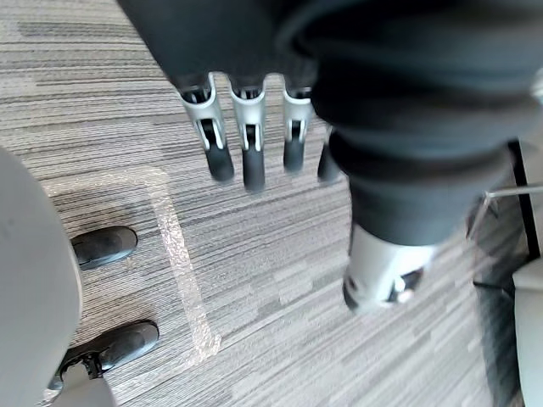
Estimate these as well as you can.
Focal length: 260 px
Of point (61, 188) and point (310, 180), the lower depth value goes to point (61, 188).
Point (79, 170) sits 46 cm from the camera.
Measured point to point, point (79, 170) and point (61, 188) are 4 cm apart.
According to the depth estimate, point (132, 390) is 48 cm from the camera.
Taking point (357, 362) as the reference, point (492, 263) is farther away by 45 cm.
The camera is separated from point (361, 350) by 79 cm.
